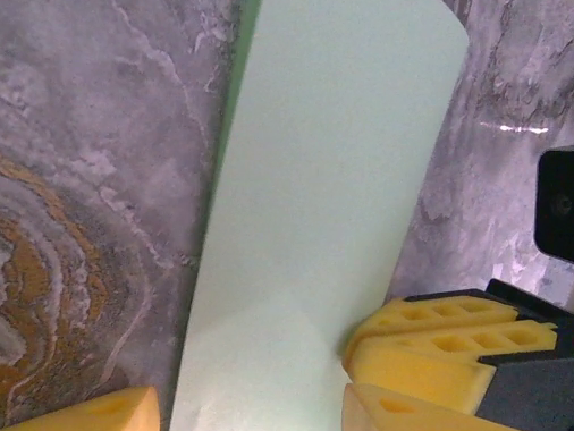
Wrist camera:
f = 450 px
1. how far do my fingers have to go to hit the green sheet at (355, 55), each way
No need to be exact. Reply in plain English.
I'd say 3 cm right, 7 cm up and 5 cm forward.
